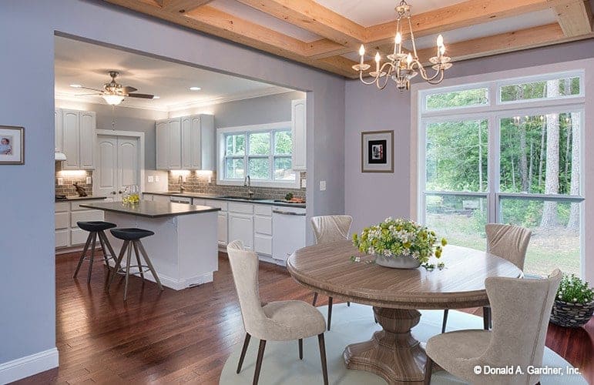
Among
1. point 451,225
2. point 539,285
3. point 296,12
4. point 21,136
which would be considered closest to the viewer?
point 539,285

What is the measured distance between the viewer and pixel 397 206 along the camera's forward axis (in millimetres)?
4961

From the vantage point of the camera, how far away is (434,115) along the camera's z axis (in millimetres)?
4730

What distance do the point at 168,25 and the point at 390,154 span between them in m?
2.87

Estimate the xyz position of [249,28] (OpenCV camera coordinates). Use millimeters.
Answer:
(-421, -1443, 3664)

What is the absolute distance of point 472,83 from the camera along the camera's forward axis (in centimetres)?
443

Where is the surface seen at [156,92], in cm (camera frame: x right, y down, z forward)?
(-230, -164, 682)

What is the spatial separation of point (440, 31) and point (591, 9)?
1173 millimetres

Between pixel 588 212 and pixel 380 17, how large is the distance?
2.56 metres

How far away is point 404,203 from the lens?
16.0 feet

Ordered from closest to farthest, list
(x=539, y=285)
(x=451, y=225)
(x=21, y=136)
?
(x=539, y=285), (x=21, y=136), (x=451, y=225)

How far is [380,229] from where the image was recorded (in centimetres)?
257

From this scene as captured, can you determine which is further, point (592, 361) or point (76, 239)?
point (76, 239)

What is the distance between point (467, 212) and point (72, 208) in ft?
19.3

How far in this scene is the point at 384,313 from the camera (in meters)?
2.78

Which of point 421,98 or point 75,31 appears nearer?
point 75,31

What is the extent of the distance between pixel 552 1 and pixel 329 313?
281 centimetres

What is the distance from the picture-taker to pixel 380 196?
5.11 m

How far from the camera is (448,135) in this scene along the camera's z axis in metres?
4.67

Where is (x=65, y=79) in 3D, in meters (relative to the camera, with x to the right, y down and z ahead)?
(-3.27, -1.59, 5.86)

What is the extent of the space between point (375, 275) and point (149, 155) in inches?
266

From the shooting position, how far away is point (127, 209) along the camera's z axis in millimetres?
4895

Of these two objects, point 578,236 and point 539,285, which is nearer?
point 539,285
